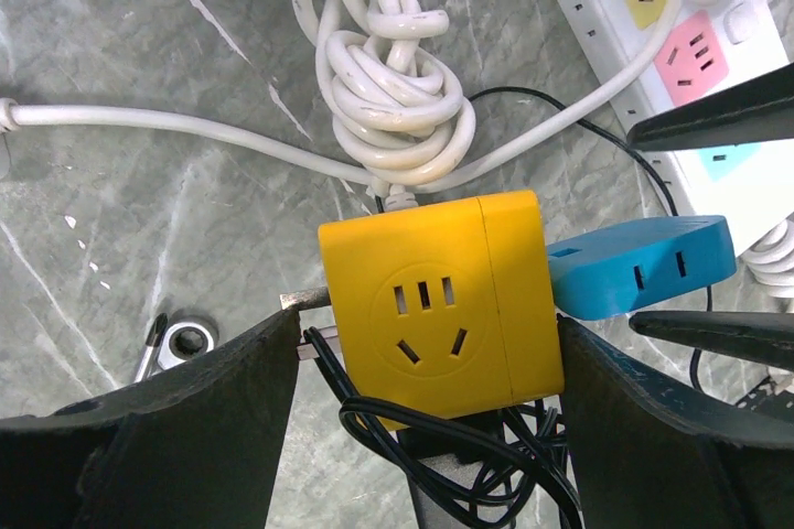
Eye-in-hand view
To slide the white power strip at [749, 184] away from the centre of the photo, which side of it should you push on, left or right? Left.
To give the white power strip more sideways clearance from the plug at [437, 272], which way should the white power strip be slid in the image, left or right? Right.
